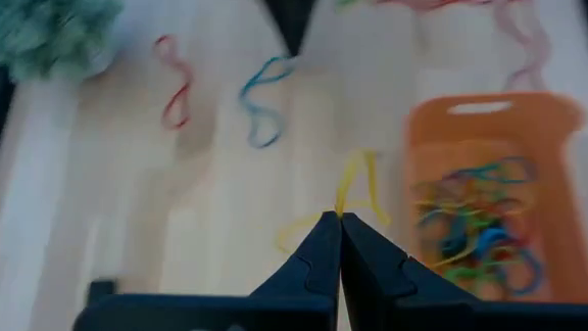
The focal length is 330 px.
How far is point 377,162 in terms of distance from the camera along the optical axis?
1.143 feet

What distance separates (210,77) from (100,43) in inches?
4.84

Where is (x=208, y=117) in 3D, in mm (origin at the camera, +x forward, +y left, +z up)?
(394, 101, 56)

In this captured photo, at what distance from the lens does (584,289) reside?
25.0 cm

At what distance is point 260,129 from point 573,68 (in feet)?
1.141

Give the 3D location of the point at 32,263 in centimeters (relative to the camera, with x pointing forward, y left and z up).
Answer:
(36.4, 29.1, -10.8)

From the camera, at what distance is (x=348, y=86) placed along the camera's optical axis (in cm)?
38.2

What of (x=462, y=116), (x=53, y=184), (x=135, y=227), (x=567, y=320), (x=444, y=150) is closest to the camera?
(x=567, y=320)

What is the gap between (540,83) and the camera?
0.353 m

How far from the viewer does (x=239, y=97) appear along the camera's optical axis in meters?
0.397

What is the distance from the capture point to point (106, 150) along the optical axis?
1.304 feet

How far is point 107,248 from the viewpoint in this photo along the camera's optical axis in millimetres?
358

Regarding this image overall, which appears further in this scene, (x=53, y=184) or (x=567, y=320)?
(x=53, y=184)

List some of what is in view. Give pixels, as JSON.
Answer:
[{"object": "yellow rubber band", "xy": [359, 183]}]

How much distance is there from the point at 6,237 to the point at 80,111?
0.549 ft

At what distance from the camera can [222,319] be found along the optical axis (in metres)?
0.035

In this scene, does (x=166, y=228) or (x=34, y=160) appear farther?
(x=34, y=160)

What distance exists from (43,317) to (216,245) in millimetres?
198
